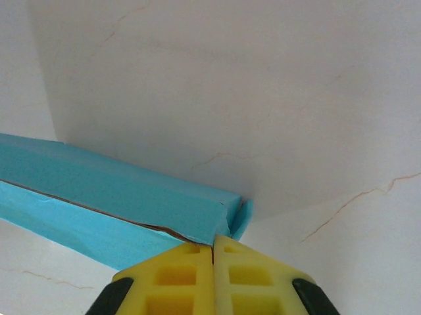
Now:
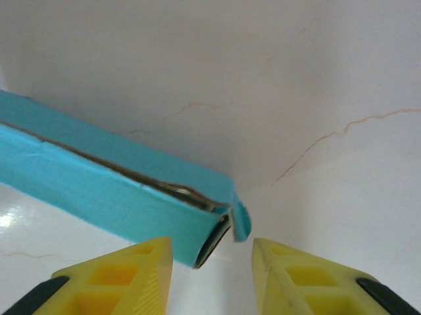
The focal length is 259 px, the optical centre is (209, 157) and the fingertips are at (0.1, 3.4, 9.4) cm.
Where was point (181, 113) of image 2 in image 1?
[209, 162]
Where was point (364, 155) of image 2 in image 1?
[415, 216]
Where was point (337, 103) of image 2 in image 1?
[379, 156]
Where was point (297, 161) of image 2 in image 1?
[331, 218]
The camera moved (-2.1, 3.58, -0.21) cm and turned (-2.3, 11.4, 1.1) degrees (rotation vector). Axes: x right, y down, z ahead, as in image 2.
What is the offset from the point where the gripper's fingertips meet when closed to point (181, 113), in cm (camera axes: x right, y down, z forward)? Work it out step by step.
Same point in image 1: (209, 162)
Lens distortion: small
With the camera's turn undone = (209, 162) rotated by (2.3, -11.4, -1.1) degrees = (157, 152)
Parallax in y = 152 − 113 = 39 px
Pixels from centre = 152 − 157 = -5 px
Depth = (focal length × move down − pixels from centre × move ahead) / parallax = (259 × 3.58 − (-5) × (-0.21)) / 39 = (927.22 − 1.05) / 39 = 926.17 / 39 = 23.7 cm
Right of the camera = (x − centre x) × depth / focal length = (181 − 209) × 23.7 / 259 = -2.6 cm
Down from the camera = (y − centre y) × depth / focal length = (113 − 157) × 23.7 / 259 = -4.0 cm
From the fingertips = (right, down, depth) − fingertips = (-2.6, -4.0, 23.7) − (0.1, 3.4, 9.4) = (-2.7, -7.4, 14.3) cm
Between the fingers? no
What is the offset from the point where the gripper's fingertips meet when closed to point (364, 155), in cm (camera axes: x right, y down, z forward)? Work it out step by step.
Same point in image 1: (415, 216)
Lens distortion: small
With the camera's turn undone = (415, 216) rotated by (2.3, -11.4, -1.1) degrees = (341, 196)
Parallax in y = 196 − 155 = 41 px
Pixels from centre = 196 − 157 = 39 px
Depth = (focal length × move down − pixels from centre × move ahead) / parallax = (259 × 3.58 − 39 × (-0.21)) / 41 = (927.22 − (-8.19)) / 41 = 935.41 / 41 = 22.8 cm
Right of the camera ≈ 13.8 cm
Down from the camera ≈ -0.2 cm
From the fingertips = (right, down, depth) − fingertips = (13.8, -0.2, 22.8) − (0.1, 3.4, 9.4) = (13.7, -3.6, 13.4) cm
Between the fingers? no
